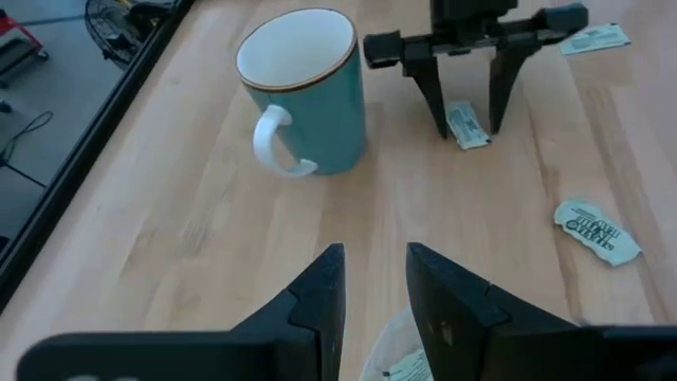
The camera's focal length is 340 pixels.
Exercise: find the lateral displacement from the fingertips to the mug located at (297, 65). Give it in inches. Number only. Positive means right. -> -1.6
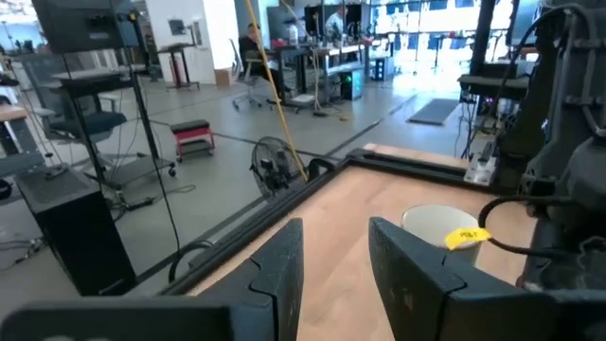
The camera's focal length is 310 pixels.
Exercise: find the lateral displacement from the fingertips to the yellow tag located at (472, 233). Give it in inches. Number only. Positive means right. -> 7.0
